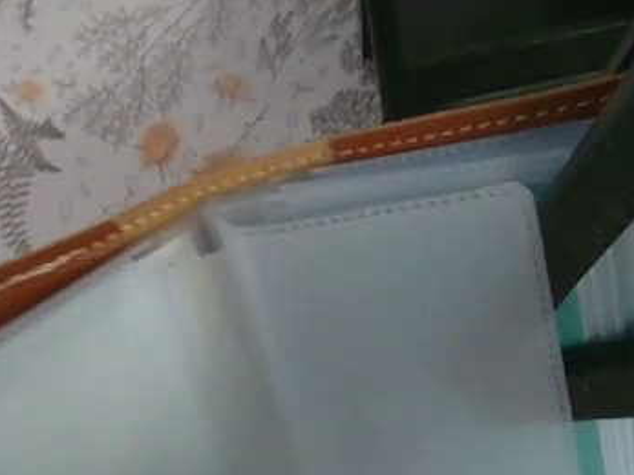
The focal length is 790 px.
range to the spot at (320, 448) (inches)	6
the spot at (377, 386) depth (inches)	6
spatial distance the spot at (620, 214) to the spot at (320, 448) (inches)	3
